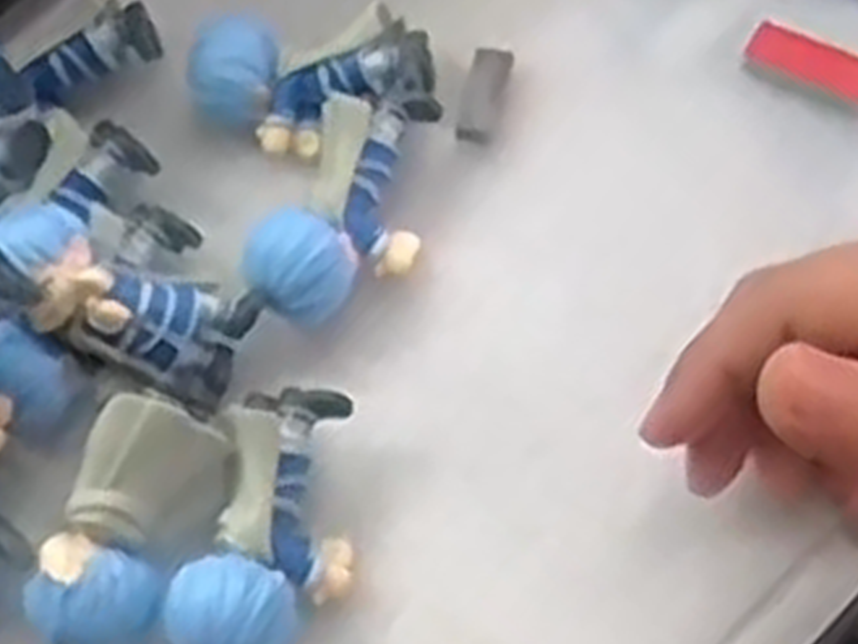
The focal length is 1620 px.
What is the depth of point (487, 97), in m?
0.425
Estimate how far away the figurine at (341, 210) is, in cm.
40.1
